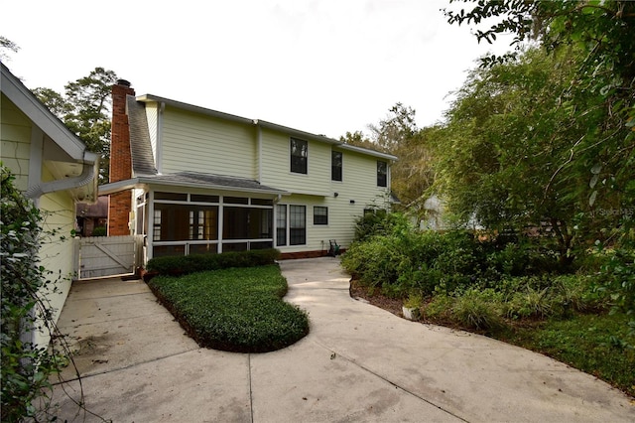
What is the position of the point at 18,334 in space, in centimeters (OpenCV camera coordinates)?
(-240, 98, 226)

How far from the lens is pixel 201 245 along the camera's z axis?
370 inches

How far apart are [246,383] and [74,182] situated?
10.1 ft

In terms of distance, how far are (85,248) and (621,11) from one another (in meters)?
11.0

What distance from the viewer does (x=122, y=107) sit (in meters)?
11.0

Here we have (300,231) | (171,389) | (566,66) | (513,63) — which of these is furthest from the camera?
(300,231)

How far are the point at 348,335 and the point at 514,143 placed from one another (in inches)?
136

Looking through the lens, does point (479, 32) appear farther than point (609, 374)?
No

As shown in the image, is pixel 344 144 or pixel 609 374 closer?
pixel 609 374

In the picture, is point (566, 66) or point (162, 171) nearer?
point (566, 66)

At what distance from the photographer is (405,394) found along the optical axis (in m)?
2.72

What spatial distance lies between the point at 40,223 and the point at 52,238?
3.40 ft

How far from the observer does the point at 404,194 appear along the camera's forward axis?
2311 cm

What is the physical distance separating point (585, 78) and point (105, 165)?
26.6 m

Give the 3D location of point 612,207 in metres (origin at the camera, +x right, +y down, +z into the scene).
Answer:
(2.98, -0.05, 2.85)

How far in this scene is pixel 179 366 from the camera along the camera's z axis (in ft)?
10.8

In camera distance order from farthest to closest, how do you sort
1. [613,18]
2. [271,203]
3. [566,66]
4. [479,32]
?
1. [271,203]
2. [566,66]
3. [479,32]
4. [613,18]

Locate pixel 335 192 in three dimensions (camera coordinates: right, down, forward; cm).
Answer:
(91, -96, 1401)

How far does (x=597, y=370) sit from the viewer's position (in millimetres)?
3188

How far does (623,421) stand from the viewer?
93.4 inches

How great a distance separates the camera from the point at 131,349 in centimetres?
379

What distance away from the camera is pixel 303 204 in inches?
505

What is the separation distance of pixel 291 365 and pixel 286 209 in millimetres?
9193
